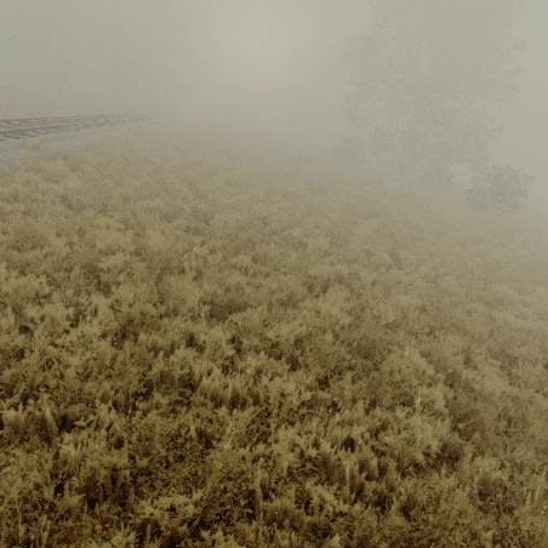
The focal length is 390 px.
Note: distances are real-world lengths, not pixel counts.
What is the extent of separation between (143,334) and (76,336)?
0.85 meters

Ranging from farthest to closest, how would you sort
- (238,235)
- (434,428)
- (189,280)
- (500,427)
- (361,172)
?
(361,172) → (238,235) → (189,280) → (434,428) → (500,427)

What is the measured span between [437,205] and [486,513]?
18860mm

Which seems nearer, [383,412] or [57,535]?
[57,535]

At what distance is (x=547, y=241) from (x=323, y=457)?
1809cm

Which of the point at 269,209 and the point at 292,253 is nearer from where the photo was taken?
the point at 292,253

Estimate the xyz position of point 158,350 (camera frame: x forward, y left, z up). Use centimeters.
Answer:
(538, 154, -101)

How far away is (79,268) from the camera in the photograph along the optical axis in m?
6.14

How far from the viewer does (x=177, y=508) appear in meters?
3.23

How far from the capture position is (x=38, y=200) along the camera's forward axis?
973cm

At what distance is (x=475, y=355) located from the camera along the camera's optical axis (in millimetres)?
6422

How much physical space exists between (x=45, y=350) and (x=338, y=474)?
11.9 ft

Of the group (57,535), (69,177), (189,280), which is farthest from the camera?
(69,177)

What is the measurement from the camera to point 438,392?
5.32 meters

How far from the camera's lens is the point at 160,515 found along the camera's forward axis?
3.21 metres

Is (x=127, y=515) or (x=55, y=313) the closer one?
(x=127, y=515)

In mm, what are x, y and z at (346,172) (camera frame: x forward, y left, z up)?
(28245, -5424, 7650)

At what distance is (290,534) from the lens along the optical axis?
3.43 metres

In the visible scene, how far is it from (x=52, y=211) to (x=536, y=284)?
13.2 metres

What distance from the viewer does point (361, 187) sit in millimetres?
21208

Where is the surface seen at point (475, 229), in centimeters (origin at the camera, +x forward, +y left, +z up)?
(1551, -831, 187)
